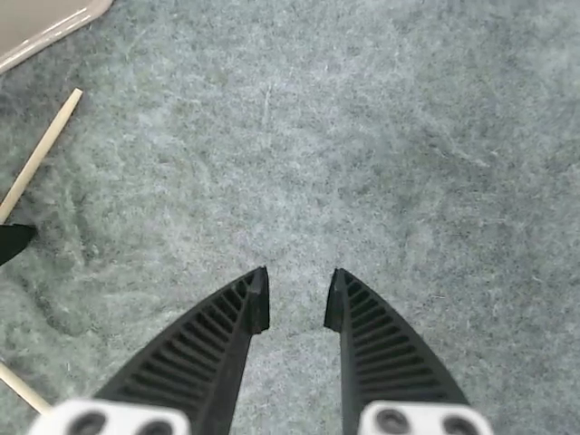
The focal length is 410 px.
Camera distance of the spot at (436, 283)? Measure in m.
About 0.196 metres
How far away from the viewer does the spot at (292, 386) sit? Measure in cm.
About 20.3 centimetres
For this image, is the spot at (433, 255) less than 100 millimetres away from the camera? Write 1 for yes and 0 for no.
0
